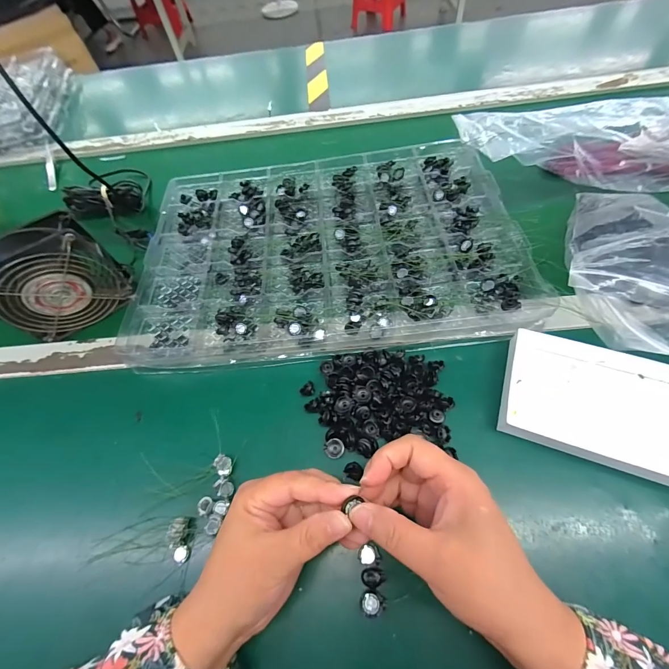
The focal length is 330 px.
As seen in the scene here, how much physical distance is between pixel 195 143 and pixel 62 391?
0.48 metres

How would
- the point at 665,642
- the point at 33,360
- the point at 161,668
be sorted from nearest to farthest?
the point at 161,668, the point at 665,642, the point at 33,360

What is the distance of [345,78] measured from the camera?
214.0 cm

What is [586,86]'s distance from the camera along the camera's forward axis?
22.72 inches

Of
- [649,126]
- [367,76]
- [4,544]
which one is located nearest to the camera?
[4,544]

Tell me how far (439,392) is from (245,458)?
193 mm

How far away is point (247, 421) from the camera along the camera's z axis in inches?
12.65

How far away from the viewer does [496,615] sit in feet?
0.54

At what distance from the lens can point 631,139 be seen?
1.511 ft

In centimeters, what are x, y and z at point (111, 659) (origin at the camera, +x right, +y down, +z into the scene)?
(-12.7, 18.6, 19.1)

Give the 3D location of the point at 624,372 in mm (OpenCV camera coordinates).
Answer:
(276, 36, 318)

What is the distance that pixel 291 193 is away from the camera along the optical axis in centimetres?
47.1

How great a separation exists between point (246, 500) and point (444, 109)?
66.3 cm

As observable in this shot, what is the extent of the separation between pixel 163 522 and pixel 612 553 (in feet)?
1.19

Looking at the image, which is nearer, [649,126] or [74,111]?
[649,126]

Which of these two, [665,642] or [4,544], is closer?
[665,642]

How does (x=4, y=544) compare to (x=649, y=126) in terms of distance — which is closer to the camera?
(x=4, y=544)

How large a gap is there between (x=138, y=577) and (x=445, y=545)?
0.837ft

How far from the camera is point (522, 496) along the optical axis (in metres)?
0.28

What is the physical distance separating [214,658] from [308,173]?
51.3 centimetres

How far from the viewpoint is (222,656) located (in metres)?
0.20

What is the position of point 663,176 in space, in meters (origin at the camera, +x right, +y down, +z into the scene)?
(0.450, -0.216, 0.456)

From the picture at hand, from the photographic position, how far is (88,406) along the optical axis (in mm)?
361
